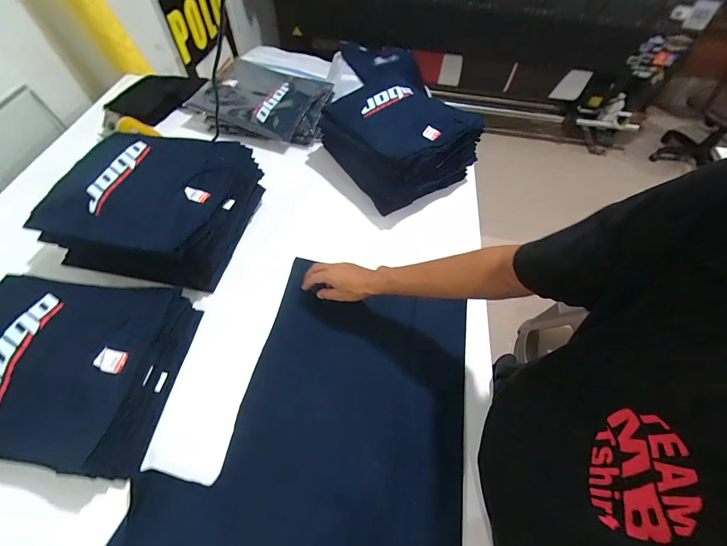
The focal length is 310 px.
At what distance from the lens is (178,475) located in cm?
50.5

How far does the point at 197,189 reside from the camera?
638mm

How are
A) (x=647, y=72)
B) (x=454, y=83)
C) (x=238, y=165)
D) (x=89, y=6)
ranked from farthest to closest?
(x=454, y=83)
(x=647, y=72)
(x=89, y=6)
(x=238, y=165)

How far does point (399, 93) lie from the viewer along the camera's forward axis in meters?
0.843

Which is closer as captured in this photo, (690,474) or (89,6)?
(690,474)

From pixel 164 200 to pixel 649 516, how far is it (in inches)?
30.90

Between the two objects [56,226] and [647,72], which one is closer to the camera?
[56,226]

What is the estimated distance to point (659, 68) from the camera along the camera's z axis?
177.0 centimetres

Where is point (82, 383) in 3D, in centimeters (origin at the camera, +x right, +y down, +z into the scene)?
(-46.6, 18.3, 52.1)

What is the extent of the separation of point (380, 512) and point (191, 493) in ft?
1.019

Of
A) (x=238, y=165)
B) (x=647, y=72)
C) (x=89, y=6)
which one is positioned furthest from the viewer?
(x=647, y=72)

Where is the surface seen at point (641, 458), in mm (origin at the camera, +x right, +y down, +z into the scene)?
(216, 144, 244)

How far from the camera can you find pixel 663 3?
5.167 ft

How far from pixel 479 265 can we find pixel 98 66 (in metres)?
1.415

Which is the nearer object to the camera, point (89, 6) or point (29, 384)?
point (29, 384)

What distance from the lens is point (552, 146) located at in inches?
89.34

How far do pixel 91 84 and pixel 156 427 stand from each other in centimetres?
126.8

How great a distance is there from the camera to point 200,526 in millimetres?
487

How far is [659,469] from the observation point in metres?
0.228

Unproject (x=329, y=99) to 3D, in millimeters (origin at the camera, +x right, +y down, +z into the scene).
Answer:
(-113, -574, 1040)

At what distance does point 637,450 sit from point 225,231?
69.8cm

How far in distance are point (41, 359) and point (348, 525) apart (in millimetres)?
581

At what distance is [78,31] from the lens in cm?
98.0
